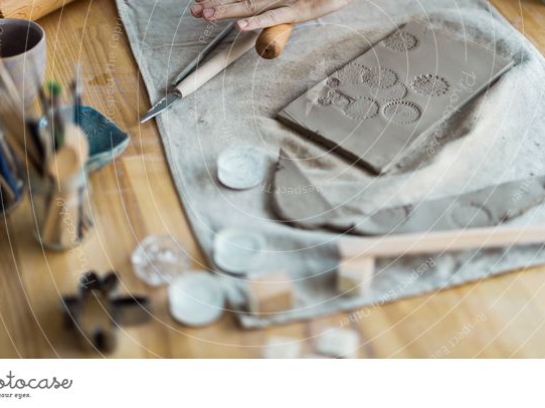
### How far does the camera sit from the spot at (22, 66)? Answer in centimeters. Return JSON.
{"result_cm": 109.7}

### Estimate the real-world distance between the ceramic cup seen at (19, 51) and the textured clay square seen at (394, 94). Answer in centimeters. Return JSON.
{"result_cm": 39.7}

### What's the distance from my viewpoint to the textured clay square? Answer in centimeters. Return JSON.
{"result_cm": 116.6}

### What distance is the ceramic cup seen at (19, 51) from the camera at? Answer in centimeters. Return JSON.
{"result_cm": 111.5}

